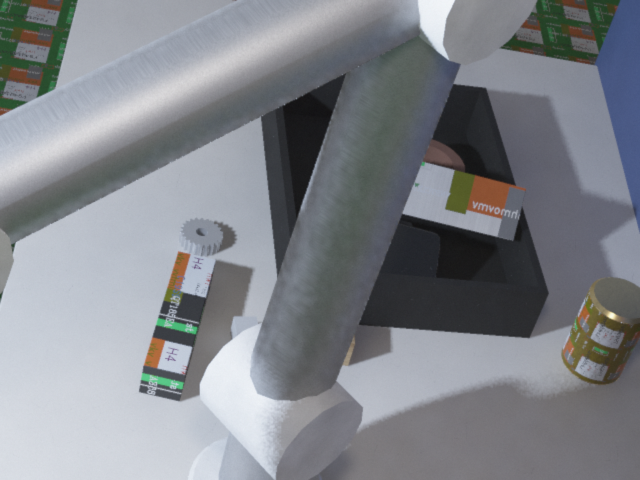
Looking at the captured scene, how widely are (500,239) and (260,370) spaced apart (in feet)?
1.990

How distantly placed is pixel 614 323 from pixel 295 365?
491mm

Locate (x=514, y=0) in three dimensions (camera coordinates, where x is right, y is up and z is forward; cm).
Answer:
(13.9, 17.2, 99.7)

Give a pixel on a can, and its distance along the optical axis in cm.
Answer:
[604,331], 155.8 cm

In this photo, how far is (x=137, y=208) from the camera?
5.511ft

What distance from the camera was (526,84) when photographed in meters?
2.063

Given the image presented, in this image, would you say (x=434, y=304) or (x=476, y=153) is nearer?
(x=434, y=304)

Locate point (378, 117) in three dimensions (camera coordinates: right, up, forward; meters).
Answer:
(0.044, 0.092, 1.046)

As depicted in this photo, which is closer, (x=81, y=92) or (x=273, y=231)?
(x=81, y=92)

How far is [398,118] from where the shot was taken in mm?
1044

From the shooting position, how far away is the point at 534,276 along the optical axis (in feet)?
5.328

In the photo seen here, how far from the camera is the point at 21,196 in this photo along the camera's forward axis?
89.5 cm

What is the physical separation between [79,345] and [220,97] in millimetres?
634

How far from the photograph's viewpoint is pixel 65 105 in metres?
0.910

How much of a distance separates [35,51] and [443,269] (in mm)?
1936

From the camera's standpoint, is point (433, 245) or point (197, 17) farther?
point (197, 17)

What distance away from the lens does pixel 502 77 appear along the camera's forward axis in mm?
2064

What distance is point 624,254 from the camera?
71.17 inches
